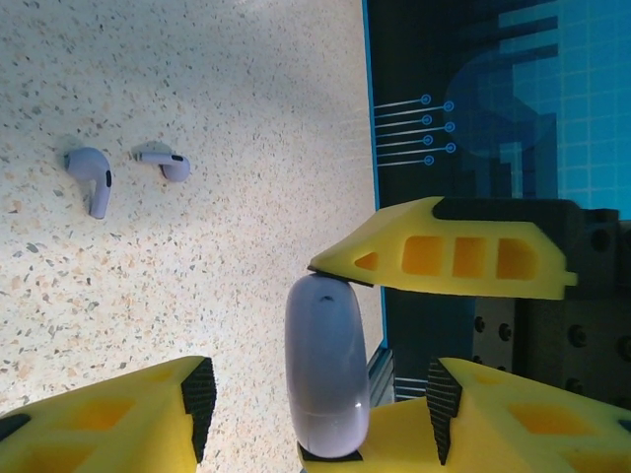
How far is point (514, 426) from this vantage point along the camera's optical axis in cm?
6.0

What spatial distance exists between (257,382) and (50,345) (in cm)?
17.9

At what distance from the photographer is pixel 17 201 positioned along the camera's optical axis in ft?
0.50

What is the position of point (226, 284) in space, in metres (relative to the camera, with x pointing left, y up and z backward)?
(0.064, -0.035, -0.277)

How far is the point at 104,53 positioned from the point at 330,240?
1.068 feet

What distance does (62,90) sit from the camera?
0.17m

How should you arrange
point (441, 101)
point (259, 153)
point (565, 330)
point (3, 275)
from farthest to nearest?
point (441, 101), point (259, 153), point (3, 275), point (565, 330)

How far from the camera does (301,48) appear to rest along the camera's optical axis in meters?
0.41

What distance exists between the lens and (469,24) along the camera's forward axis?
656 millimetres

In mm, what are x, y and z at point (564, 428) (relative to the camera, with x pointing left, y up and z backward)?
(-41, -32, -63)

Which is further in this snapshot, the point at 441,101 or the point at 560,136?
the point at 441,101

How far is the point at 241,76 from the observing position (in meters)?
0.30

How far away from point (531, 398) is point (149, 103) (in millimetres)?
226

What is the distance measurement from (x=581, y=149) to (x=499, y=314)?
0.61 meters

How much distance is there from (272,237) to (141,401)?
10.86 inches

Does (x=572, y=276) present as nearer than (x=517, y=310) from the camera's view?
Yes

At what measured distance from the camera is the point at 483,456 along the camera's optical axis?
6.4 cm

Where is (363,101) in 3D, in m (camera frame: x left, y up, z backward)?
(-0.080, 0.223, -0.637)

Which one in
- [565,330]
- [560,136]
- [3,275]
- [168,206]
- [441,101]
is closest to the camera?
[565,330]

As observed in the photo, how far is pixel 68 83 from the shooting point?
0.569 feet

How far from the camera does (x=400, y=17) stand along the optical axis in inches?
27.54

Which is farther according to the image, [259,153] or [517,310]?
[259,153]

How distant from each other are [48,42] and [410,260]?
18.0 centimetres
